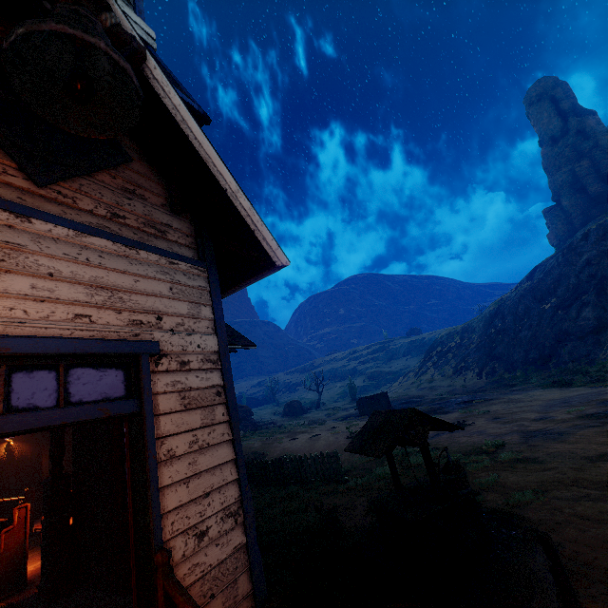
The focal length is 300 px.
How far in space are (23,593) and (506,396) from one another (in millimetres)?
24079

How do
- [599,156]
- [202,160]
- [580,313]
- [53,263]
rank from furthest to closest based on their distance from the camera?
[599,156]
[580,313]
[202,160]
[53,263]

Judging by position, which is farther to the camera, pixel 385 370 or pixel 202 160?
pixel 385 370

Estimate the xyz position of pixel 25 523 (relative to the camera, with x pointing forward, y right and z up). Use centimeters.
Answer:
(550, -504, -398)

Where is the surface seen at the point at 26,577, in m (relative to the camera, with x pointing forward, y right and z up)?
(5.28, -4.83, -4.74)

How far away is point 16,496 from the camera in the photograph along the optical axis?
11.6m

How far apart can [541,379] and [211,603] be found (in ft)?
100

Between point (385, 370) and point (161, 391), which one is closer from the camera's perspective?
point (161, 391)

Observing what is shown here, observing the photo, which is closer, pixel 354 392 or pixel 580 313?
pixel 580 313

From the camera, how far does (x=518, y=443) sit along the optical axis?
10078 mm

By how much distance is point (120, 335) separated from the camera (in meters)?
2.96

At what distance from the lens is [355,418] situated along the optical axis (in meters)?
28.2

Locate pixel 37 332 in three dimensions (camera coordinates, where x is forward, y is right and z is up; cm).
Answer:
(242, -212, -22)

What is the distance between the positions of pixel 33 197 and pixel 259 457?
17.0m

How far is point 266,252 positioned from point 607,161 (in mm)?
60490

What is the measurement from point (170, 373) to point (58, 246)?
159cm

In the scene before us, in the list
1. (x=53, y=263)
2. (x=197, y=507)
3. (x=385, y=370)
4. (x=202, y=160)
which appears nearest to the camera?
(x=53, y=263)

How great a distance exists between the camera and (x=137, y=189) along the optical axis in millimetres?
3859

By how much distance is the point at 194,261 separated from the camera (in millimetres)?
4133

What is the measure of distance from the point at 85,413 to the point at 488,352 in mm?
40235

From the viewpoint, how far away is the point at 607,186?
42344 millimetres

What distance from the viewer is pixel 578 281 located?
3109 cm

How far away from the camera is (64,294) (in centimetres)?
268
